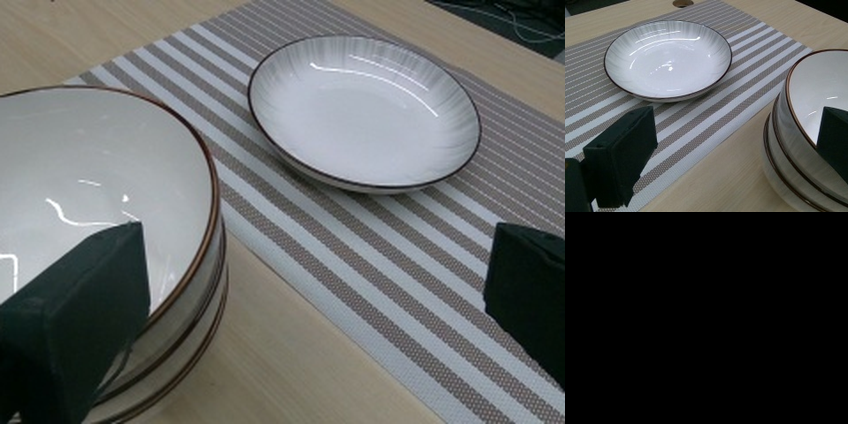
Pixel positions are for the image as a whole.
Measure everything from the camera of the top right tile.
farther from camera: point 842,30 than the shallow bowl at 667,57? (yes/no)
Yes
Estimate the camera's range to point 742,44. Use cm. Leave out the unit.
35.7
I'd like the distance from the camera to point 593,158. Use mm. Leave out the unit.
63
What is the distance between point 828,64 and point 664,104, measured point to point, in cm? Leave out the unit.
19.8
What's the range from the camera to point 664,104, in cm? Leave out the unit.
26.6
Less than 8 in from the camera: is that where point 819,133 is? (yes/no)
Yes
